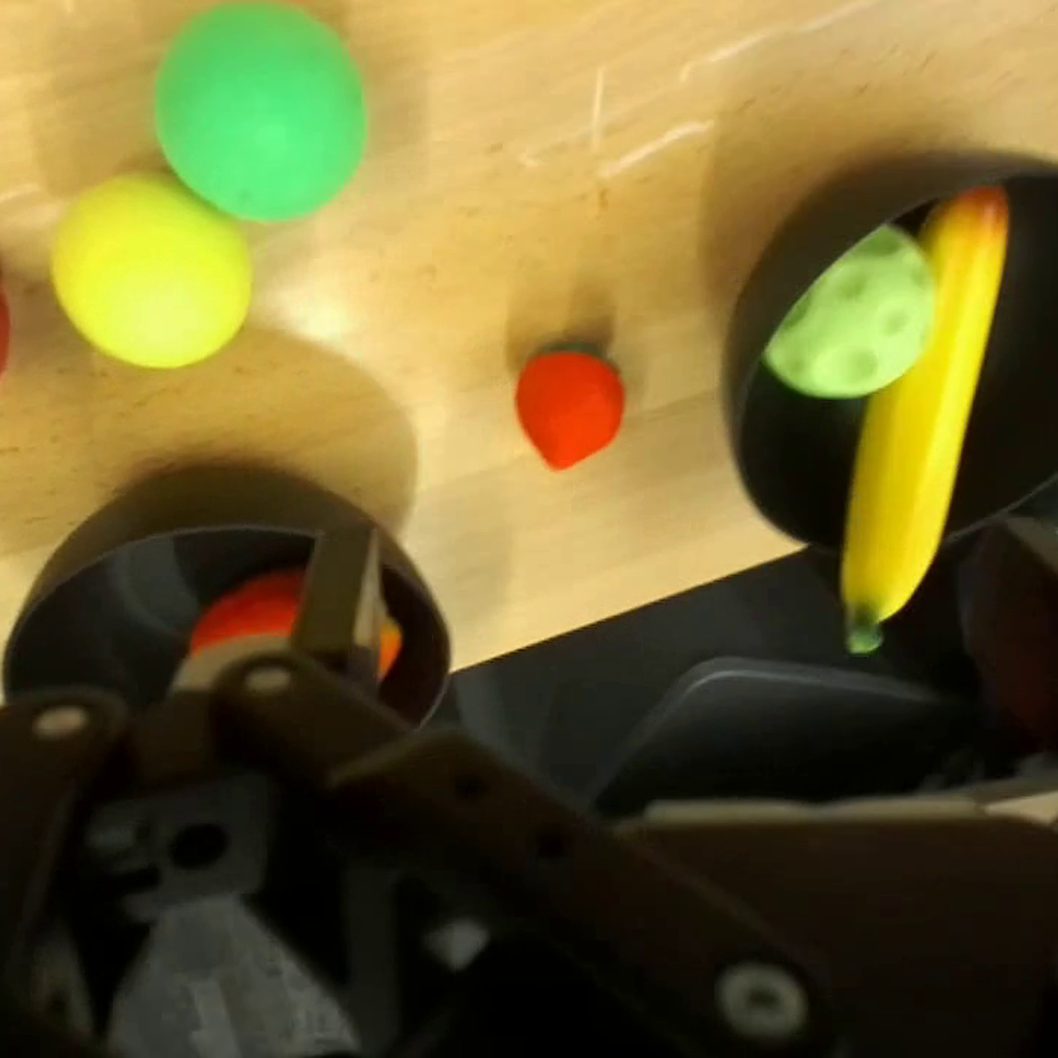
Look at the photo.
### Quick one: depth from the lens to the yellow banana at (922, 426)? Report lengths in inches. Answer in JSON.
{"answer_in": 16}

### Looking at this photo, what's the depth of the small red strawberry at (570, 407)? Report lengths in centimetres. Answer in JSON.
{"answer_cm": 40}

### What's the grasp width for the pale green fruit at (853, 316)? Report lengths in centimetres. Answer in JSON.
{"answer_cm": 6}

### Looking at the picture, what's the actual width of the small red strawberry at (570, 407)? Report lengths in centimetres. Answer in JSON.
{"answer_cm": 4}

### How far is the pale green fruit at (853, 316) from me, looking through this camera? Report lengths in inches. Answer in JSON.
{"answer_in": 14}

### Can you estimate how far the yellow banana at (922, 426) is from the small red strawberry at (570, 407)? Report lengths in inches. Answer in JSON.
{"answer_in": 5}

